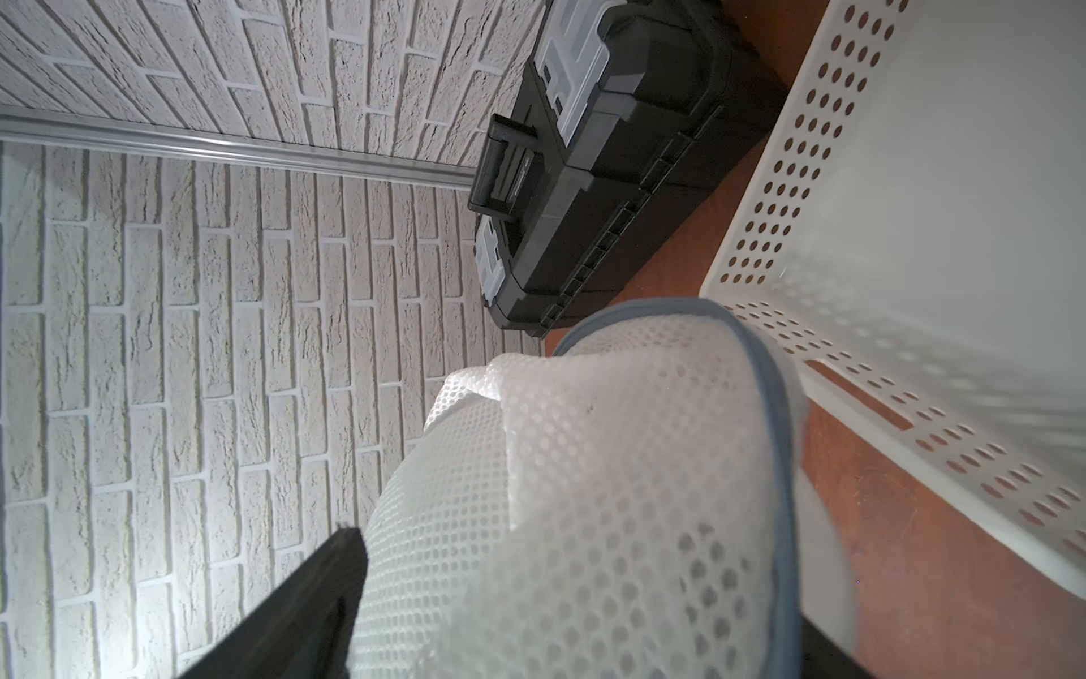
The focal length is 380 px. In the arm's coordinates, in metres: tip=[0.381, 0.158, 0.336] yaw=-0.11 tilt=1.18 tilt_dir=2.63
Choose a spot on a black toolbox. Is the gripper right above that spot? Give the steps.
Black toolbox: pixel (606, 176)
Going straight down, the gripper lands at: (1030, 406)
Offset right in the image ≈ -0.227 m
Offset up in the image ≈ 0.164 m
Image right, in the arm's axes = (cos(yaw), sin(yaw)) = (cos(-0.11), sin(-0.11)) = (0.994, -0.110)
Image up, in the arm's axes = (-sin(yaw), cos(yaw)) = (0.110, 0.994)
Move = offset right * image right + offset up * image up = -0.227 * (0.994, -0.110) + 0.164 * (0.110, 0.994) = (-0.208, 0.188) m
Goal = tip + move = (0.381, 0.158) + (-0.208, 0.188) = (0.173, 0.346) m
Distance to move = sqrt((-0.208)^2 + 0.188^2) = 0.280 m
Lined up (within 0.02 m)? 0.280 >= 0.02, so no
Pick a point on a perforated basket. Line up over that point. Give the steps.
Perforated basket: pixel (823, 176)
Going straight down, the gripper lands at: (1030, 406)
Offset right in the image ≈ -0.113 m
Offset up in the image ≈ 0.150 m
Image right, in the arm's axes = (cos(yaw), sin(yaw)) = (cos(-0.11), sin(-0.11)) = (0.994, -0.110)
Image up, in the arm's axes = (-sin(yaw), cos(yaw)) = (0.110, 0.994)
Move = offset right * image right + offset up * image up = -0.113 * (0.994, -0.110) + 0.150 * (0.110, 0.994) = (-0.096, 0.162) m
Goal = tip + move = (0.381, 0.158) + (-0.096, 0.162) = (0.285, 0.320) m
Distance to move = sqrt((-0.096)^2 + 0.162^2) = 0.188 m
Already lined up (within 0.02 m)? 0.188 >= 0.02, so no
